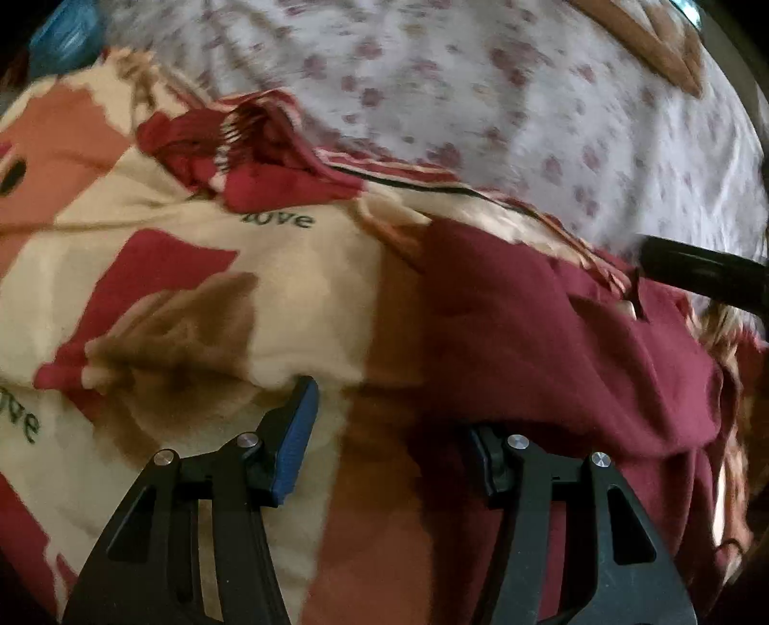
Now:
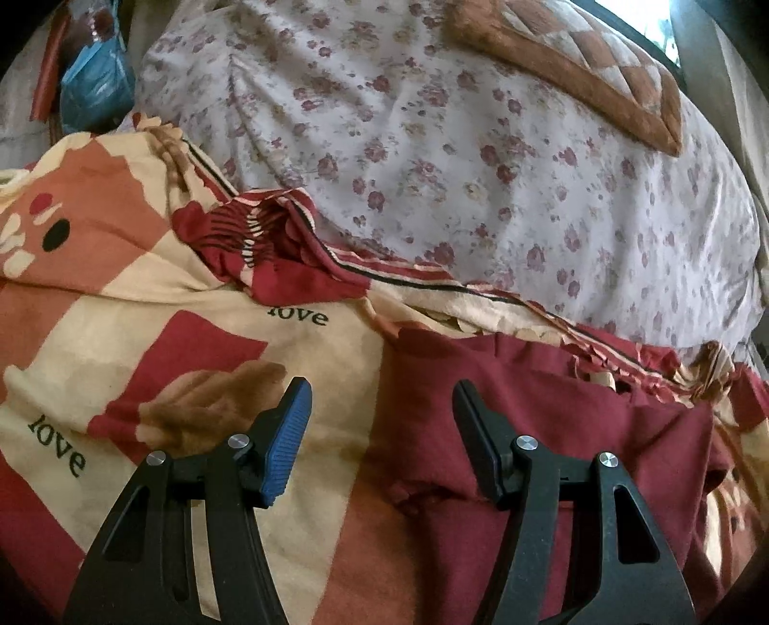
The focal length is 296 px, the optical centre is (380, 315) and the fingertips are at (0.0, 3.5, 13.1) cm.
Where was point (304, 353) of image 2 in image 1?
[284, 258]
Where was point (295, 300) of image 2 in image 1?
[275, 204]
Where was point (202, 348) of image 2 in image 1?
[163, 266]
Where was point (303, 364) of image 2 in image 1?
[281, 271]
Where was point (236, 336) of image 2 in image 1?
[203, 249]
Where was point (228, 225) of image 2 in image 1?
[197, 130]
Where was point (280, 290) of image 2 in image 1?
[258, 195]
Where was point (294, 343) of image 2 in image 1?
[271, 249]
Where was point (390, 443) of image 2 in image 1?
[391, 371]
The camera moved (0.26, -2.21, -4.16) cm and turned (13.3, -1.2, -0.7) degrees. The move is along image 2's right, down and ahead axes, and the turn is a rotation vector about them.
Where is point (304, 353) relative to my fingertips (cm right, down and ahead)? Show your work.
In image 1: (284, 258)
Lens distortion: too large to triangulate
Estimated depth ≈ 20.7 cm
Right of the camera = (x − centre x) × depth ÷ focal length = (304 − 380) × 20.7 ÷ 296 = -5.3 cm
Down from the camera = (y − centre y) × depth ÷ focal length = (353 − 315) × 20.7 ÷ 296 = 2.7 cm
Offset = (right, down, depth) − fingertips = (-5.3, 2.7, 20.7) − (0.0, 3.5, 13.1) = (-5.3, -0.8, 7.6) cm
Between the fingers? no
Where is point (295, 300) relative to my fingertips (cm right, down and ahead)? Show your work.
In image 1: (275, 204)
Lens distortion: too large to triangulate
Estimated depth ≈ 26.1 cm
Right of the camera ≈ -7.7 cm
Down from the camera ≈ -1.3 cm
Offset = (right, down, depth) − fingertips = (-7.7, -1.3, 26.1) − (0.0, 3.5, 13.1) = (-7.7, -4.8, 13.0) cm
Between the fingers? no
